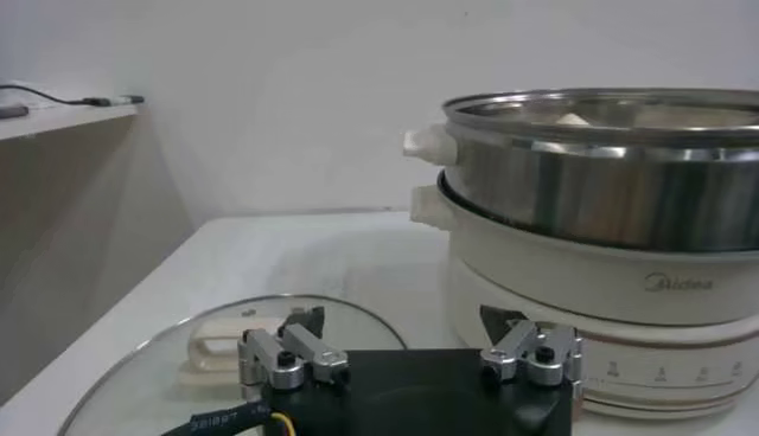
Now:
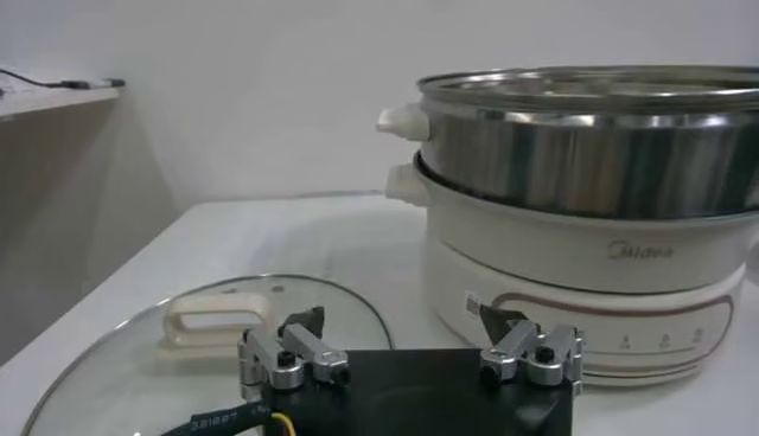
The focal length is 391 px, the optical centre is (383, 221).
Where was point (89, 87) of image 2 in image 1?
[110, 104]
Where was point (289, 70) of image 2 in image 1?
[306, 88]
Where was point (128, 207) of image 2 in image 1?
[143, 222]
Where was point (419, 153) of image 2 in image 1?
[443, 175]
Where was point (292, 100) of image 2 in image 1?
[308, 117]
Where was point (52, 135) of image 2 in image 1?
[71, 150]
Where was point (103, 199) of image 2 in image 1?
[119, 213]
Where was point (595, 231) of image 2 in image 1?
[632, 263]
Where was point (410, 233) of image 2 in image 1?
[427, 252]
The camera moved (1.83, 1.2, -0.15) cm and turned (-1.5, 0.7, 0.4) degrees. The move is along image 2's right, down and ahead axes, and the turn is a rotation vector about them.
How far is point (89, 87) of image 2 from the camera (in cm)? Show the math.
Match in image 1: (110, 104)
Lens distortion: small
Without the rotation = (110, 104) rotated by (1.5, -0.7, -0.4) degrees = (100, 94)
Shift in x = 100 − 89 = 11 px
Pixels from centre = 100 − 383 = -283 px
Depth = (focal length × move right − pixels from centre × move ahead) / shift = (391 × 1.83 − (-283) × (-0.15)) / 11 = (715.53 − 42.45) / 11 = 673.08 / 11 = 61.2 cm
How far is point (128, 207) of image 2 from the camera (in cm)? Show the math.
Match in image 1: (143, 222)
Lens distortion: small
Without the rotation = (143, 222) rotated by (1.5, -0.7, -0.4) degrees = (136, 213)
Shift in x = 136 − 128 = 8 px, too small to triangulate
Depth by eye ≈ 75.6 cm
